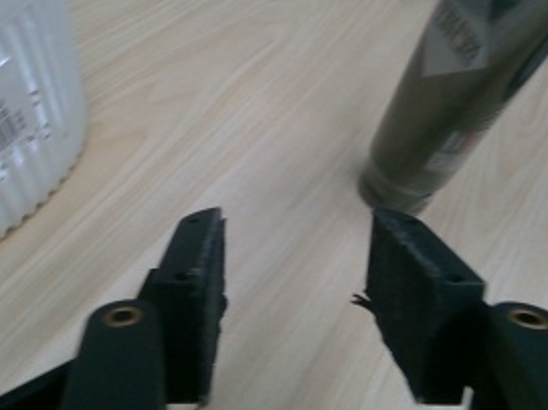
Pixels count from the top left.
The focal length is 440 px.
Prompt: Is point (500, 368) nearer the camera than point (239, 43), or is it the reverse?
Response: Between point (500, 368) and point (239, 43), the one closer to the camera is point (500, 368).

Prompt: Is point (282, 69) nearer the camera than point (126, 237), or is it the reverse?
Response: Between point (282, 69) and point (126, 237), the one closer to the camera is point (126, 237).

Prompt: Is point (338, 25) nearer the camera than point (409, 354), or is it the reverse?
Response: Between point (338, 25) and point (409, 354), the one closer to the camera is point (409, 354).

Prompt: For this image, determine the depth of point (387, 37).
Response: The depth of point (387, 37) is 0.307 meters.

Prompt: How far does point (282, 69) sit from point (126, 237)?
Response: The distance separating point (126, 237) and point (282, 69) is roughly 0.145 meters.

